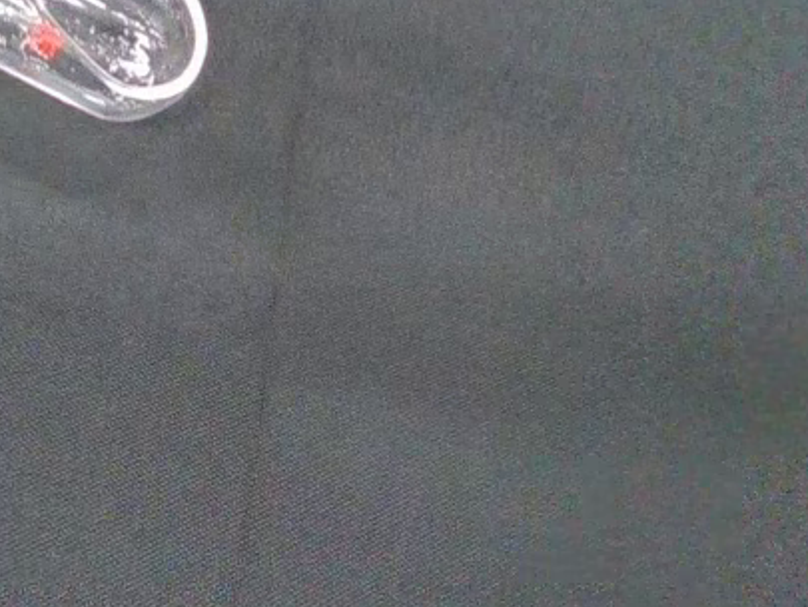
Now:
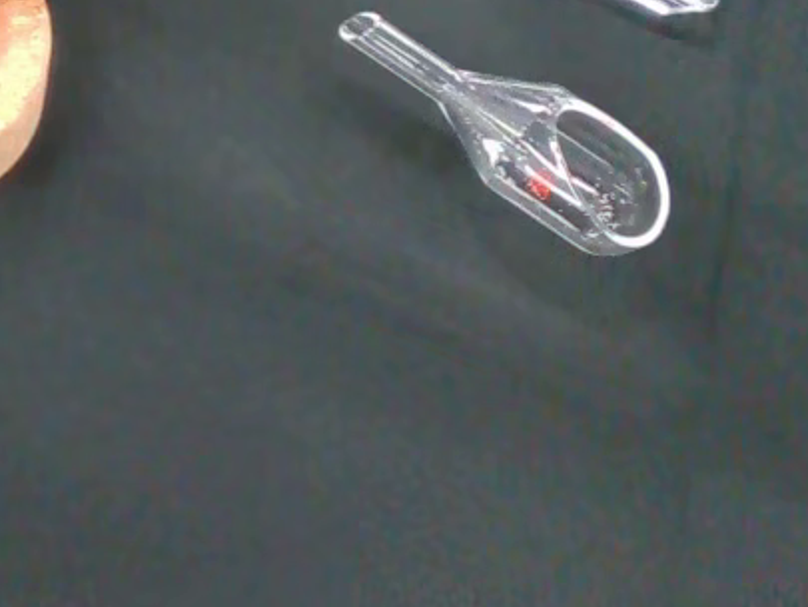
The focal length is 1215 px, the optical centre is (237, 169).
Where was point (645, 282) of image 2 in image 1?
[200, 151]
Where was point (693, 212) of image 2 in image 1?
[263, 54]
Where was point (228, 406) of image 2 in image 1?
out of view
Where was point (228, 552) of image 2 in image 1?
out of view
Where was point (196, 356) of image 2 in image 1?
out of view
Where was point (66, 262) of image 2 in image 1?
out of view
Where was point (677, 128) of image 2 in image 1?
out of view
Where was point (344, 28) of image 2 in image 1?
out of view
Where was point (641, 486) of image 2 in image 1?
[189, 423]
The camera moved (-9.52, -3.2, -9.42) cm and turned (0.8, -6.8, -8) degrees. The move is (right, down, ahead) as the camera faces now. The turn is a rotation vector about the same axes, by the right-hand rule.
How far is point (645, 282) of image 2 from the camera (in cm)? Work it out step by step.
Match in image 1: (200, 151)
Lens distortion: small
Corrected for the turn = (200, 151) rotated by (-0.8, 6.8, 8) degrees = (346, 173)
Shift in x = 346 − 645 = -299 px
Pixels from centre = 346 − 237 = 109 px
Depth = (focal length × move right − pixels from centre × move ahead) ÷ shift = (1215 × (-9.52) − 109 × (-9.42)) ÷ (-299) = (-11566.8 − (-1026.78)) ÷ (-299) = -10540.02 ÷ (-299) = 35.3 cm
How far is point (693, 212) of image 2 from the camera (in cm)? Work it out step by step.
Match in image 1: (263, 54)
Lens distortion: small
Corrected for the turn = (263, 54) rotated by (-0.8, 6.8, 8) degrees = (423, 85)
Shift in x = 423 − 693 = -270 px
Pixels from centre = 423 − 237 = 186 px
Depth = (focal length × move right − pixels from centre × move ahead) ÷ shift = (1215 × (-9.52) − 186 × (-9.42)) ÷ (-270) = (-11566.8 − (-1752.12)) ÷ (-270) = -9814.68 ÷ (-270) = 36.4 cm
